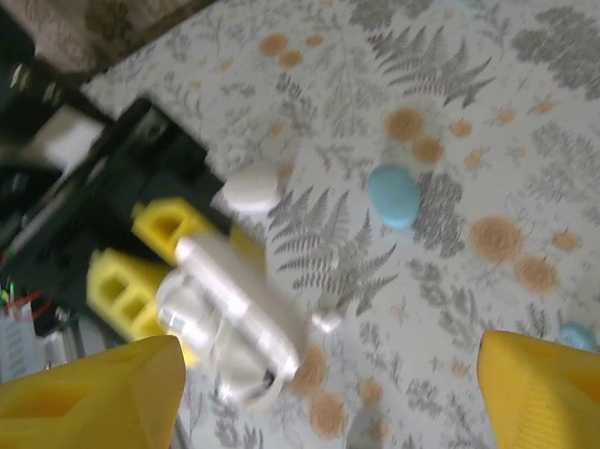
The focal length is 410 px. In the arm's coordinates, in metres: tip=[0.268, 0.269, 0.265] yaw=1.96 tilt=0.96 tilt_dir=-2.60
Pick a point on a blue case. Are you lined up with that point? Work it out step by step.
Blue case: at (393, 194)
Where the gripper would land if lowered straight down: (403, 400)
Gap right in the image ≈ 0.011 m, after correcting for the viewing angle (in raw pixels, the point is left of the landing spot)
Gap up in the image ≈ 0.161 m
Image right, in the arm's axes = (cos(yaw), sin(yaw)) = (cos(1.96), sin(1.96)) = (-0.379, 0.925)
Image up, in the arm's axes = (-sin(yaw), cos(yaw)) = (-0.925, -0.379)
Move = gap right × image right + gap up × image up = 0.011 × (-0.379, 0.925) + 0.161 × (-0.925, -0.379) = (-0.153, -0.051) m
Target = tip + move = (0.268, 0.269) + (-0.153, -0.051) = (0.115, 0.218) m
Length of the move = √((-0.153)² + (-0.051)²) = 0.161 m
Lined up (within 0.02 m)? 0.161 ≥ 0.02, so no
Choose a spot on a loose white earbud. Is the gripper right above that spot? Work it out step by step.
Loose white earbud: at (326, 321)
Where the gripper would land if lowered straight down: (403, 400)
Gap right in the image ≈ -0.055 m
Gap up in the image ≈ 0.061 m
Image right, in the arm's axes = (cos(yaw), sin(yaw)) = (cos(1.96), sin(1.96)) = (-0.379, 0.925)
Image up, in the arm's axes = (-sin(yaw), cos(yaw)) = (-0.925, -0.379)
Move = gap right × image right + gap up × image up = -0.055 × (-0.379, 0.925) + 0.061 × (-0.925, -0.379) = (-0.036, -0.074) m
Target = tip + move = (0.268, 0.269) + (-0.036, -0.074) = (0.232, 0.195) m
Length of the move = √((-0.036)² + (-0.074)²) = 0.082 m
Lined up (within 0.02 m)? 0.082 ≥ 0.02, so no
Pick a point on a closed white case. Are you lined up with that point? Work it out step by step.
Closed white case: at (251, 188)
Where the gripper would land if lowered straight down: (403, 400)
Gap right in the image ≈ -0.124 m
Gap up in the image ≈ 0.189 m
Image right, in the arm's axes = (cos(yaw), sin(yaw)) = (cos(1.96), sin(1.96)) = (-0.379, 0.925)
Image up, in the arm's axes = (-sin(yaw), cos(yaw)) = (-0.925, -0.379)
Move = gap right × image right + gap up × image up = -0.124 × (-0.379, 0.925) + 0.189 × (-0.925, -0.379) = (-0.128, -0.186) m
Target = tip + move = (0.268, 0.269) + (-0.128, -0.186) = (0.140, 0.083) m
Length of the move = √((-0.128)² + (-0.186)²) = 0.226 m
Lined up (within 0.02 m)? 0.226 ≥ 0.02, so no
